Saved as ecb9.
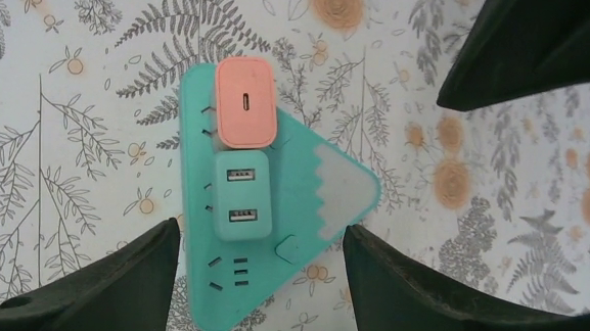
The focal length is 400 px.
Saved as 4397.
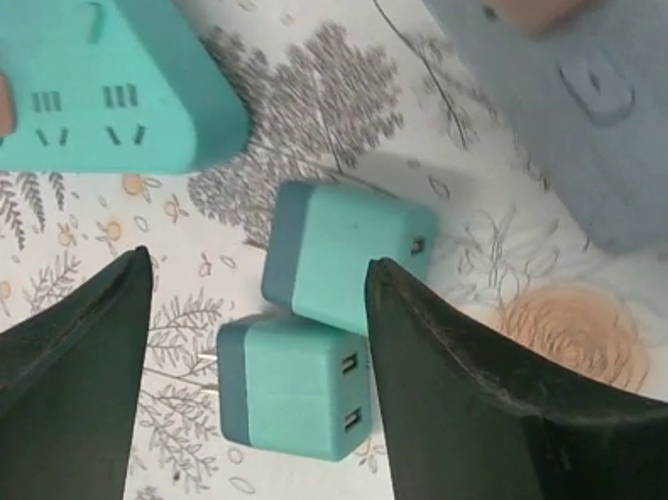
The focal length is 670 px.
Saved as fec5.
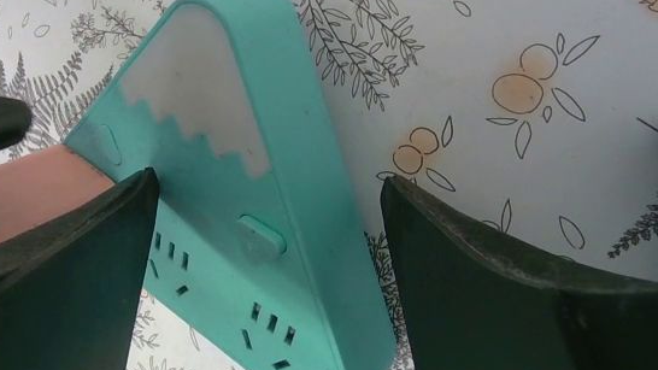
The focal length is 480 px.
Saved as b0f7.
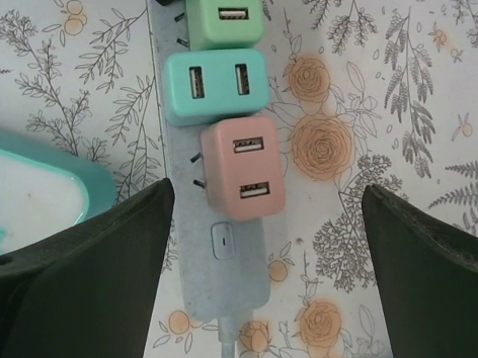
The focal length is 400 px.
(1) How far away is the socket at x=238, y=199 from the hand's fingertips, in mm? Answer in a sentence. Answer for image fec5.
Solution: That's about 19 mm.
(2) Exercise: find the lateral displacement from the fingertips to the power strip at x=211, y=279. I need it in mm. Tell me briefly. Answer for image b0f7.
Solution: 28 mm left, more or less.
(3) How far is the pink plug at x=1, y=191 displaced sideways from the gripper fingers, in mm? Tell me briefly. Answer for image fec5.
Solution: Close to 84 mm left.
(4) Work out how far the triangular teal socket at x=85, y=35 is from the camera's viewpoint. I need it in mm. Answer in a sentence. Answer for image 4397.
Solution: The depth is 238 mm.
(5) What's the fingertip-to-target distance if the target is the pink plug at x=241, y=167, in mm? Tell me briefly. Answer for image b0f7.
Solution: Close to 16 mm.
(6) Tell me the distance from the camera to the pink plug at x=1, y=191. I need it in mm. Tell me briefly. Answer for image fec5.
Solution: Roughly 148 mm from the viewpoint.
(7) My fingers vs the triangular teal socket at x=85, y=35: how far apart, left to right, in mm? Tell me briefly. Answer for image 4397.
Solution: Just about 63 mm left.
